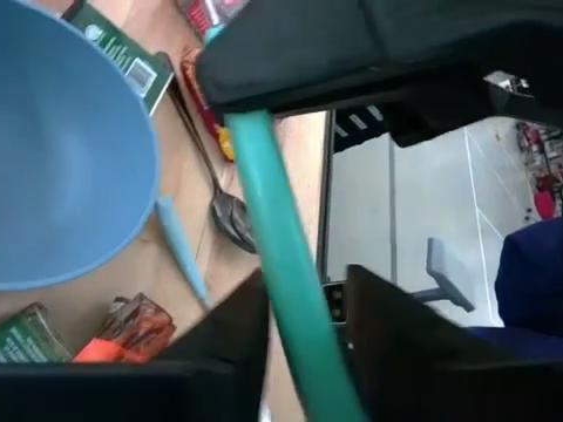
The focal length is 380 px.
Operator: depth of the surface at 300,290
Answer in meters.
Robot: approximately 0.076 m
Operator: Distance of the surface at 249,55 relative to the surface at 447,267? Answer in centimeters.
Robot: approximately 96.5 cm
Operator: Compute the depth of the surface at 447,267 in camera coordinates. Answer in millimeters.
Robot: approximately 929 mm
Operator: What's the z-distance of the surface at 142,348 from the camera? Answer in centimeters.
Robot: approximately 23.5 cm
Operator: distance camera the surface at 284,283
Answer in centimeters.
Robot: approximately 7.6 cm
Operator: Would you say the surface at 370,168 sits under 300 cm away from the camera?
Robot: yes
